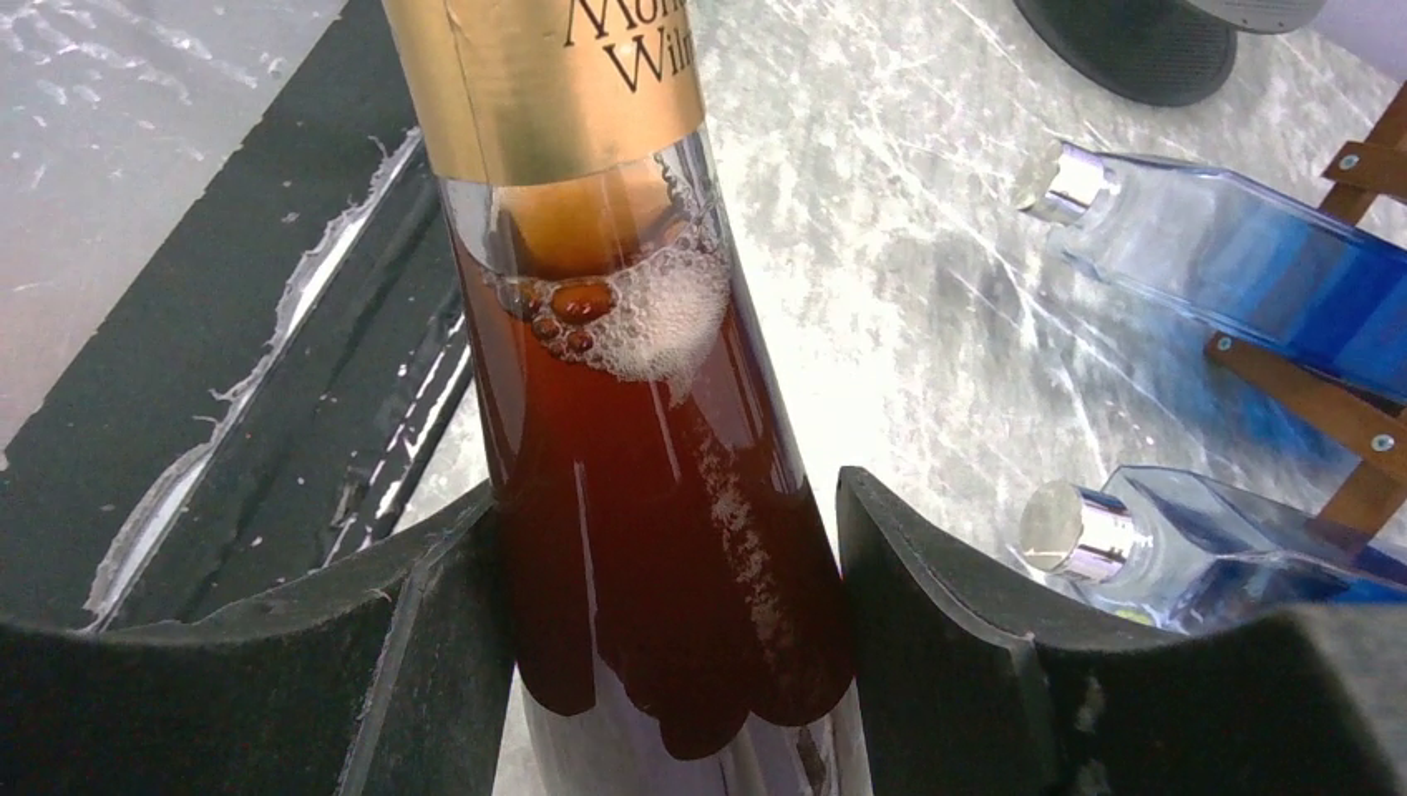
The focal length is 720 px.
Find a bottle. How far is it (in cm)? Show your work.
Position in the image: (647, 431)
Endpoints: (482, 409), (765, 352)
Size in pixels = √((765 - 482)² + (409 - 352)²) = 289 px
Real size ≈ 4.2 cm
Distance from the camera = focal length · real size / size in pixels = 720 · 4.2 / 289 = 10.5 cm
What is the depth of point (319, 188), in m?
0.288
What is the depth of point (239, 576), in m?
0.244
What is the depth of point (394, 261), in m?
0.290
